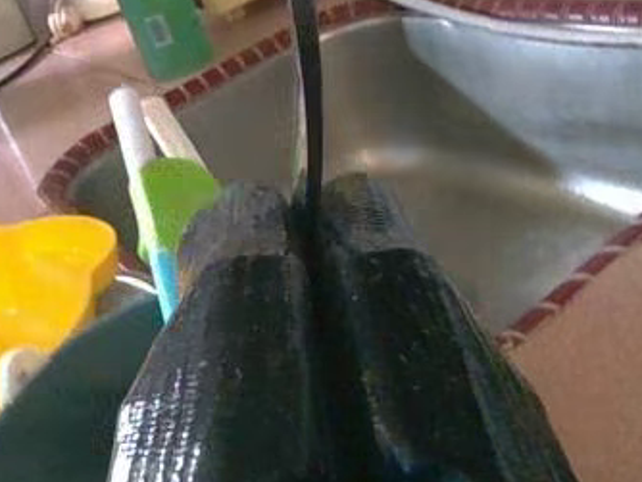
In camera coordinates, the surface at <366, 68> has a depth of 67 centimeters.
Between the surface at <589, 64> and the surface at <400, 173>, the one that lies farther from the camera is the surface at <400, 173>.
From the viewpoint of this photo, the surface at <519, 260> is 57 centimeters away.
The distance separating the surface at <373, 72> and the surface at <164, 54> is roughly 18 centimeters.
